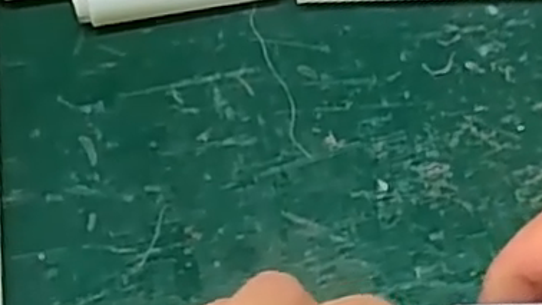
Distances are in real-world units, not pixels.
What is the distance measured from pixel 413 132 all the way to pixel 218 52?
8.8 centimetres

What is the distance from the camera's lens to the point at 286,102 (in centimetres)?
35.1

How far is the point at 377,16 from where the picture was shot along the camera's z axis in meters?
0.37

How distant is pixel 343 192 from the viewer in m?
0.33

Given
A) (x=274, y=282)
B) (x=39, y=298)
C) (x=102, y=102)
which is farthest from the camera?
(x=102, y=102)

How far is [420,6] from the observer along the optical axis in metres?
0.38

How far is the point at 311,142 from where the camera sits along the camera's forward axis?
1.124 ft

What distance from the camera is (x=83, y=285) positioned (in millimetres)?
316

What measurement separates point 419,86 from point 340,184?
0.06 m

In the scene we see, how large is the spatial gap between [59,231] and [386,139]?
0.13 metres

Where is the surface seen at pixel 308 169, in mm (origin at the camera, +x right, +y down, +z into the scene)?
(15, 7, 338)

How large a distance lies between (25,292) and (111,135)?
2.72 inches

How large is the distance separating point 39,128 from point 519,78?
0.20 m

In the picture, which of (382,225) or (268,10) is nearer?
(382,225)

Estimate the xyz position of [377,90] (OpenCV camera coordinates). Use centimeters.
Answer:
(4.4, -2.5, 35.4)

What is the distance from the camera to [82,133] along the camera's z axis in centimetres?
34.6

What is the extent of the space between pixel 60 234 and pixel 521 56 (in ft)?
0.65

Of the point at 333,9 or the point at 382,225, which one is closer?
the point at 382,225

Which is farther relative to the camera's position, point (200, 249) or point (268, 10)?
point (268, 10)

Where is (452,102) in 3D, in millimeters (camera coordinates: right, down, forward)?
(74, -21, 352)

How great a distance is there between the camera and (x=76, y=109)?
0.35 metres

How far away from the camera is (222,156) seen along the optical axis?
341mm

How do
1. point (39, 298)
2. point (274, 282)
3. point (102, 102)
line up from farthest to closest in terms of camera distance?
point (102, 102) → point (39, 298) → point (274, 282)
